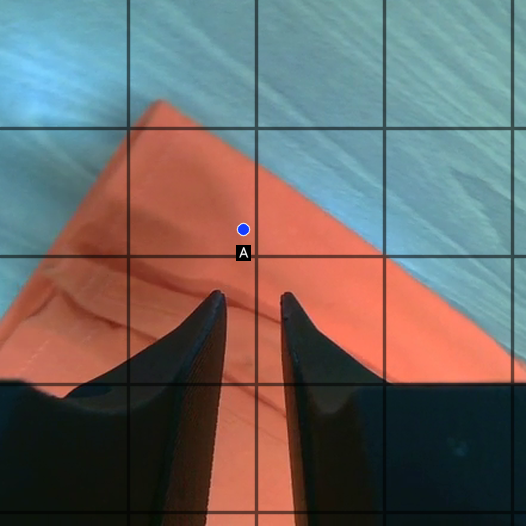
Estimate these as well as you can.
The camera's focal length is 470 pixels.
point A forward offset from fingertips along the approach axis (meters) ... 0.05
